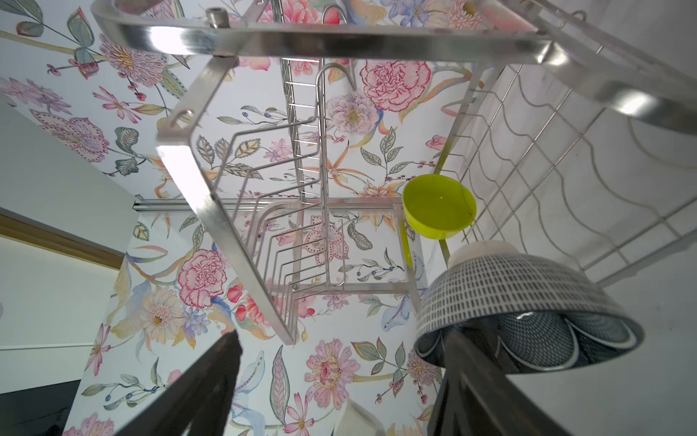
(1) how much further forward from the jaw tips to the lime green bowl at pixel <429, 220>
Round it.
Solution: Approx. 10in
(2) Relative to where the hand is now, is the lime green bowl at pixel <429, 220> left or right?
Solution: Right
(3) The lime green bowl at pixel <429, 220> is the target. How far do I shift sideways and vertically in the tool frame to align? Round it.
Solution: Right: 6in, down: 4in
